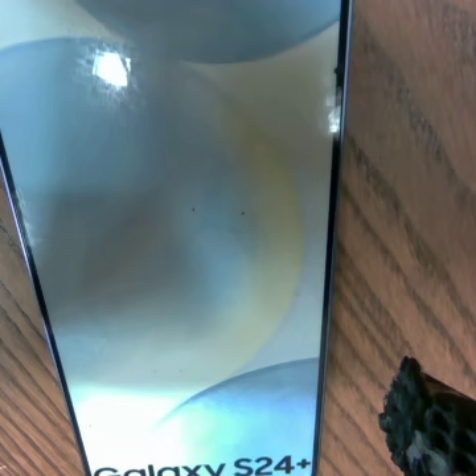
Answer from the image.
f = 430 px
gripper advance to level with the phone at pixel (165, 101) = 0.025 metres
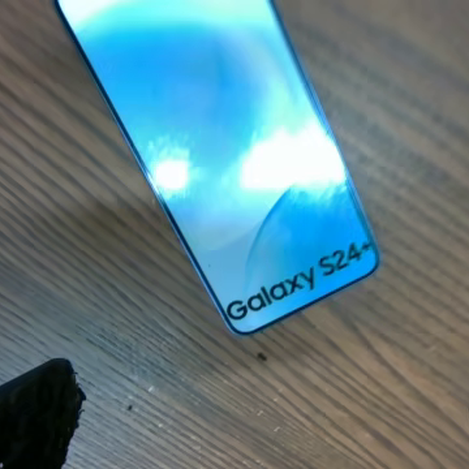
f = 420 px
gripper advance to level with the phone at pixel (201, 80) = 0.105 metres
